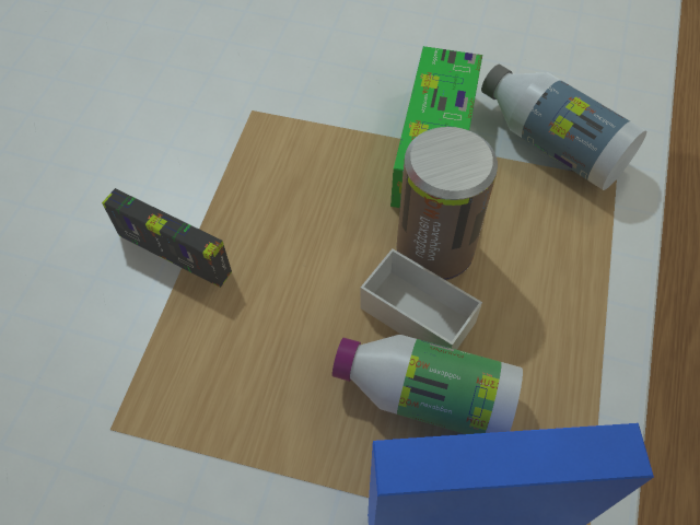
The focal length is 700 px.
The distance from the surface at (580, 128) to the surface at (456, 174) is 6.8 inches.
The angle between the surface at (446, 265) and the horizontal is 90 deg.
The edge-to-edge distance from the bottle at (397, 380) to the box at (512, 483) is 1.4 inches.
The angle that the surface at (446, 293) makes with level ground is 90 deg.
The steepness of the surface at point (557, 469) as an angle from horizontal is 0 deg.
